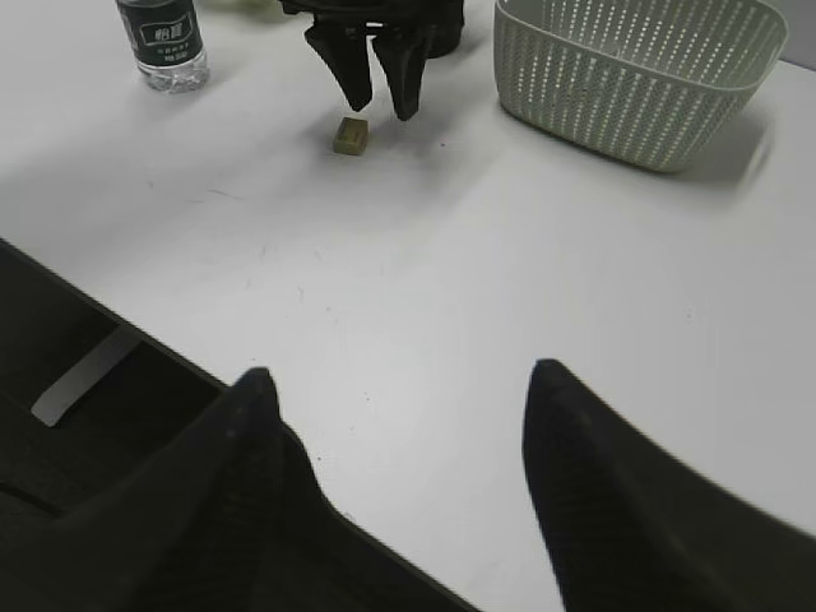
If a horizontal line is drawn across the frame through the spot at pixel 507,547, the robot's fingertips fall above it.
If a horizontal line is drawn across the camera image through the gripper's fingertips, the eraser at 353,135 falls above it.
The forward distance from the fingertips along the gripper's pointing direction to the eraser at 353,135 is 40.9 cm.
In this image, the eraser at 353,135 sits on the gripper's left.
